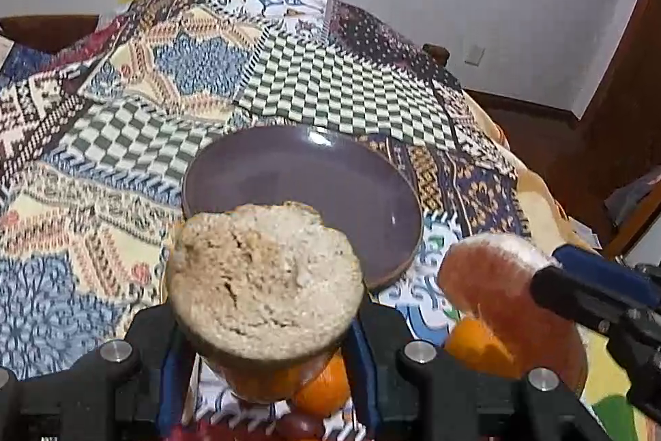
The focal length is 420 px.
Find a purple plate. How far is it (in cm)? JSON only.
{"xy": [324, 171], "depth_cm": 37.8}
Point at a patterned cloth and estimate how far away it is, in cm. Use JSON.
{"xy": [21, 242], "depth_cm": 24.7}
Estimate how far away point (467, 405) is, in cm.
6.0
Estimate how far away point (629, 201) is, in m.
1.246
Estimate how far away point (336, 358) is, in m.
0.210
